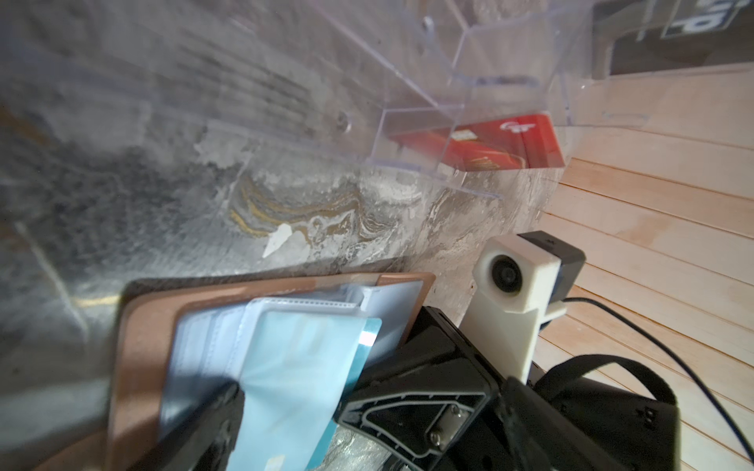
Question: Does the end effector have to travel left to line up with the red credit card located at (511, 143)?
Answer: no

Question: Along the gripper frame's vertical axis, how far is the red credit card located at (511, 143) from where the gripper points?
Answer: 7.4 cm up

